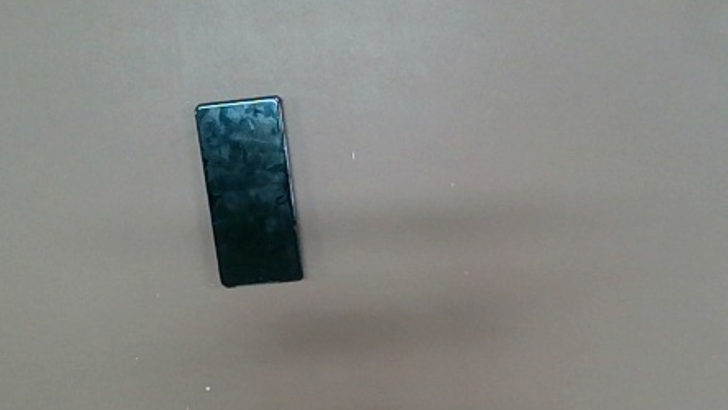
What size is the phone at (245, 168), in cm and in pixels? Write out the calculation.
Actual size ≈ 15.5 cm
Edge pixels: (237, 101), (260, 283)
Size in pixels = √((260 - 237)² + (283 - 101)²) = 183 px
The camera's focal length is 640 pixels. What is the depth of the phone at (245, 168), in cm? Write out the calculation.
Distance = focal length × actual size / size in pixels = 640 × 15.5 / 183 = 54.2 cm
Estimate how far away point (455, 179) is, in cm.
55.3
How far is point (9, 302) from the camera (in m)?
0.555
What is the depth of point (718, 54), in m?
0.539
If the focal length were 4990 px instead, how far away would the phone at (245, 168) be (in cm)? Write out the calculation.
Distance = focal length × actual size / size in pixels = 4990 × 15.5 / 183 = 422.7 cm
